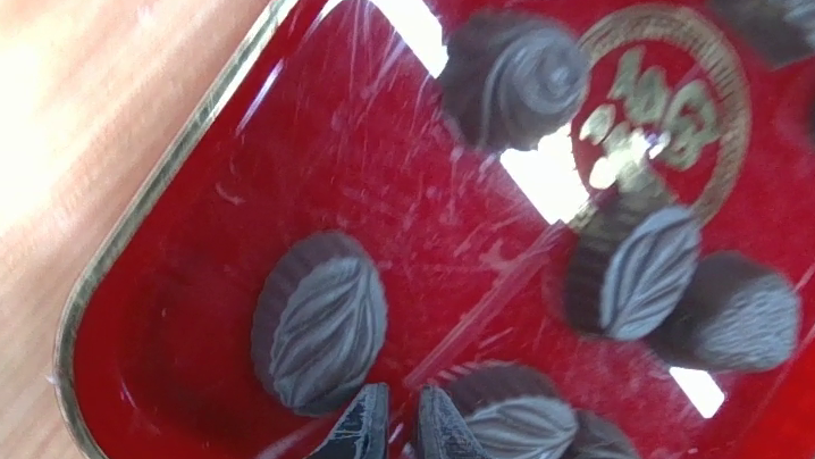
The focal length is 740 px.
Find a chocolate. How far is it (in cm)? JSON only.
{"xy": [318, 336], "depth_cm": 14.2}
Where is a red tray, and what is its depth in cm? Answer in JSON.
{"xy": [318, 149], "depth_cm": 14.6}
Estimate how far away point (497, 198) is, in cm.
16.0
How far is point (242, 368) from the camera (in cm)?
15.2
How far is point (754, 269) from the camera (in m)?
0.173
